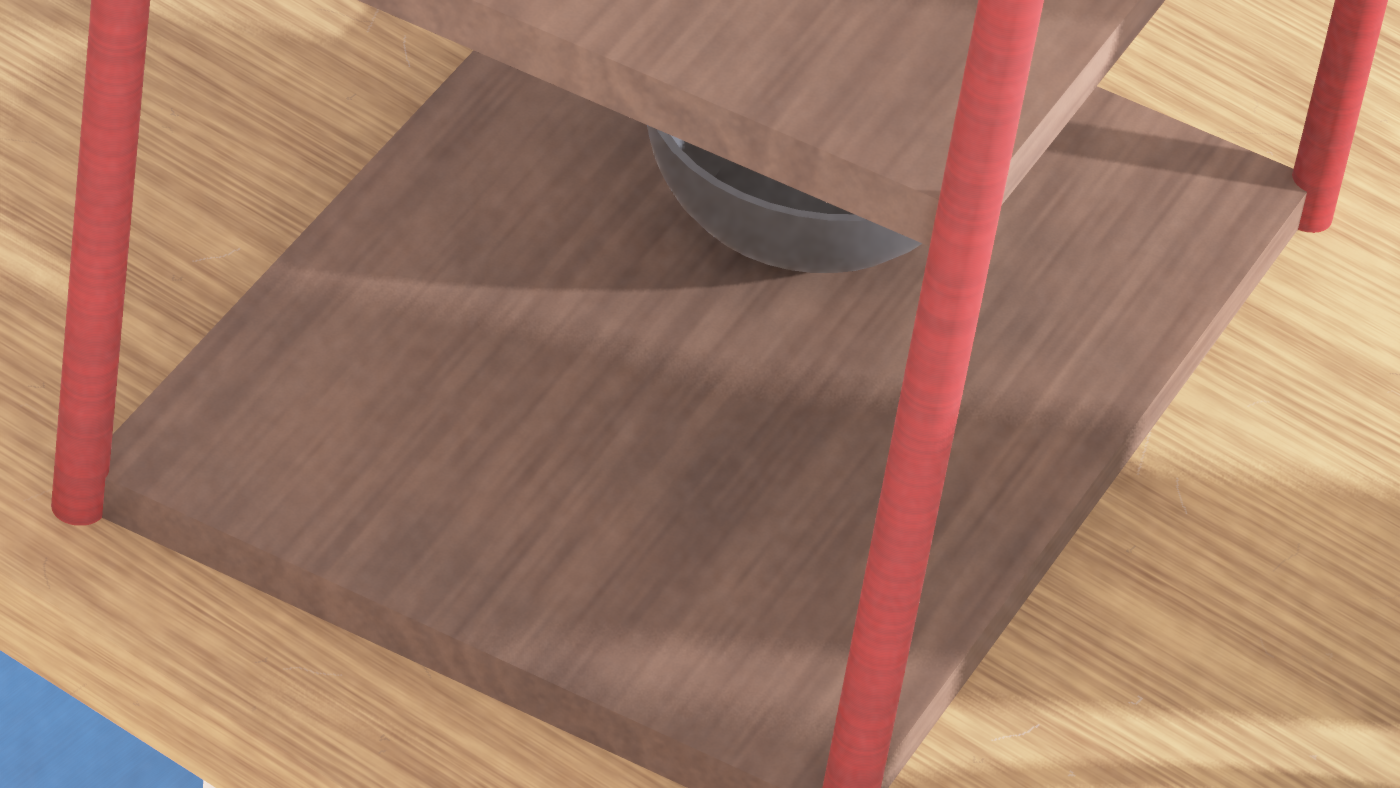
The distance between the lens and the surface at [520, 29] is 1.66 m.
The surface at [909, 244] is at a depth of 1.91 m.
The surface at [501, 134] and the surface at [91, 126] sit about 0.25 m from each other.
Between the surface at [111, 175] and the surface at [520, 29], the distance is 0.15 m.
